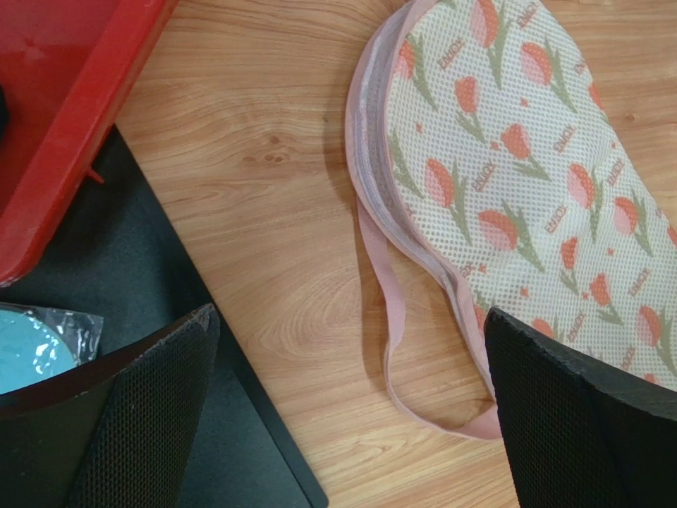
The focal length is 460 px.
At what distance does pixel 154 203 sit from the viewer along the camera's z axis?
25.0 cm

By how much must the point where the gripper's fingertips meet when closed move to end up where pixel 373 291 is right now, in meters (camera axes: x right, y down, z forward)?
(0.018, 0.003, 0.136)

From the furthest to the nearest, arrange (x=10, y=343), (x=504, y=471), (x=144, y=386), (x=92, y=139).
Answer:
(x=504, y=471), (x=10, y=343), (x=92, y=139), (x=144, y=386)

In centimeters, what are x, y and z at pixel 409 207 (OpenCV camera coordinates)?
(3.9, -2.5, 24.9)

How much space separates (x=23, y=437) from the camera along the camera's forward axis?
6.2 centimetres

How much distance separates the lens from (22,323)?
0.20 m

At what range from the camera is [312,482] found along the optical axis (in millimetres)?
269

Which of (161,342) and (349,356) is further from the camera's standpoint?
(349,356)

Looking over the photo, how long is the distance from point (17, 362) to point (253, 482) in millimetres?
136

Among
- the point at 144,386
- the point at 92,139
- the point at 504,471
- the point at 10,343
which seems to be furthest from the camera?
the point at 504,471

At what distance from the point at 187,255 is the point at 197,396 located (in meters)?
0.14

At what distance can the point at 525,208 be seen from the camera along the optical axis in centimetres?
28.5

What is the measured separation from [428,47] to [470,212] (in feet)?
0.33

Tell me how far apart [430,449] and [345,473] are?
0.06m

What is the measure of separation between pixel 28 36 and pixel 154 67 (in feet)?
0.19

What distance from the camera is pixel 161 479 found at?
106mm

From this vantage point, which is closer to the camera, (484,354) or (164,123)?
(164,123)

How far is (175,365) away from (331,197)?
18.1 cm

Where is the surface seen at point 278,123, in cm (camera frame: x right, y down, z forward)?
(-3.5, -7.6, 27.0)

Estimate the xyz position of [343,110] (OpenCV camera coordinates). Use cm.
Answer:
(0.3, -8.8, 28.2)

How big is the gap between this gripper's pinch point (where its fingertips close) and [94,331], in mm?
129

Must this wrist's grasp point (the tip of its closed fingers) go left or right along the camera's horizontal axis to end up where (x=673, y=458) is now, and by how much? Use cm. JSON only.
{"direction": "right", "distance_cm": 4.1}

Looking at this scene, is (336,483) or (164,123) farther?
(336,483)

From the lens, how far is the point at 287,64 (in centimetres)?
27.2

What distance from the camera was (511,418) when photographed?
120 millimetres

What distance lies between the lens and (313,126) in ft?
0.91

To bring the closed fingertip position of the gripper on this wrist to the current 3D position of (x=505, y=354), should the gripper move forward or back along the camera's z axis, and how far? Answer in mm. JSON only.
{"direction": "back", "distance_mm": 25}
